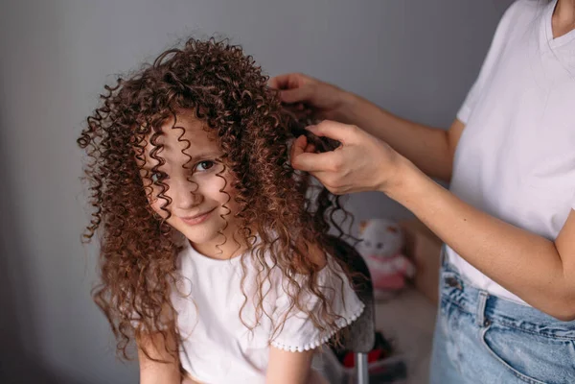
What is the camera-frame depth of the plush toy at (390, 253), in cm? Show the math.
Opposite edges: (373, 218), (397, 292)
True span across the view ≈ 26.0 cm
Span in pixels = √((397 - 373)² + (292 - 218)²) = 78 px
Focal length ≈ 500 px
Depth = focal length × true span / span in pixels = 500 × 26.0 / 78 = 166.7 cm
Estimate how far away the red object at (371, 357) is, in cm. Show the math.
Opposite edges: (342, 362), (384, 353)
True span across the view ≈ 13.3 cm
Span in pixels = √((384 - 342)² + (362 - 353)²) = 43 px
Depth = focal length × true span / span in pixels = 500 × 13.3 / 43 = 154.7 cm
